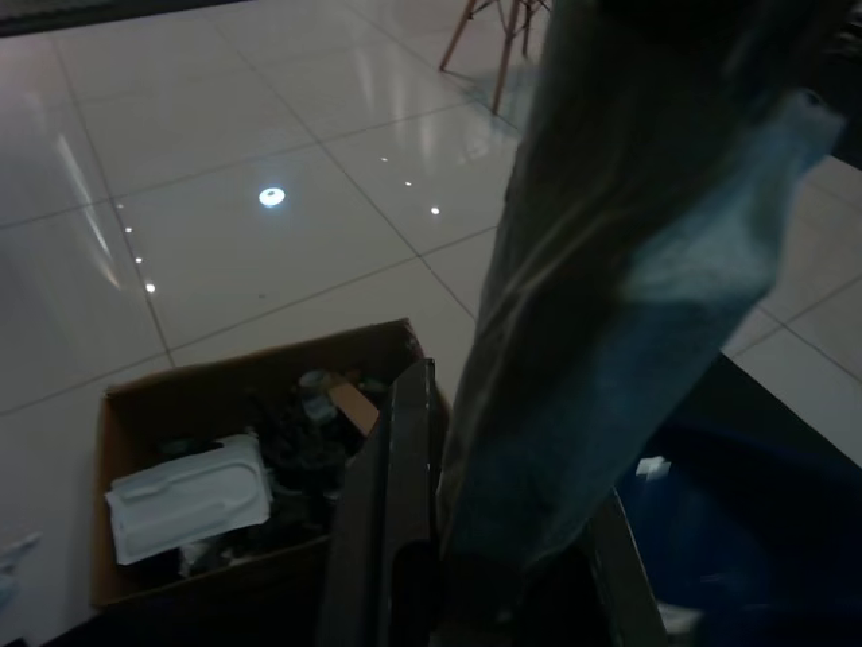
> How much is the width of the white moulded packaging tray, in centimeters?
11.0
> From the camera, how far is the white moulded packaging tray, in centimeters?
69.8
